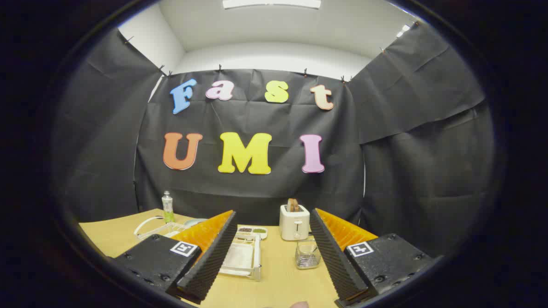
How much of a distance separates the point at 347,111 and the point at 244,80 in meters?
0.911

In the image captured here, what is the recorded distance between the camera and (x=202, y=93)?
1.014m

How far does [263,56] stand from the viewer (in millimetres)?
1239

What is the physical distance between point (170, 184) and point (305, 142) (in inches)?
40.52

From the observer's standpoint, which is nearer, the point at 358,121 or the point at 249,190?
the point at 249,190

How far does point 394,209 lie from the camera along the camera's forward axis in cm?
59.9

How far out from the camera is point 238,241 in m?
0.535

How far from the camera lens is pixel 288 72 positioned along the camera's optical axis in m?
1.146

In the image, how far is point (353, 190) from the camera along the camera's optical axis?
954 millimetres

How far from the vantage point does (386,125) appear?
2.437ft

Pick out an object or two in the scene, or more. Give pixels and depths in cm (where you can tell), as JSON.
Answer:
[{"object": "small divided dish", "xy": [251, 231], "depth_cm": 66.7}, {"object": "white dish rack", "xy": [241, 258], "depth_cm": 37.8}, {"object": "green-capped bottle", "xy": [167, 207], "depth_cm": 57.9}, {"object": "wooden table", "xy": [281, 279]}, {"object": "small clear wire basket", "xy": [307, 253]}, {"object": "white toaster", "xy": [294, 221], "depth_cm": 58.2}]

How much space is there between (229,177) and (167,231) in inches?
22.26

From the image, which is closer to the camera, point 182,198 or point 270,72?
point 182,198

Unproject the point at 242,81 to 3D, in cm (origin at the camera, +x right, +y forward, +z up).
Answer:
(-26.7, 108.5, 69.9)

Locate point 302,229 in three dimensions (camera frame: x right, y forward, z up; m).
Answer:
(0.125, 0.572, -0.386)

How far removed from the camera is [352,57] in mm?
1231

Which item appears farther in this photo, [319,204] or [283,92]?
[283,92]

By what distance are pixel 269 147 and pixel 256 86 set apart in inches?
23.33
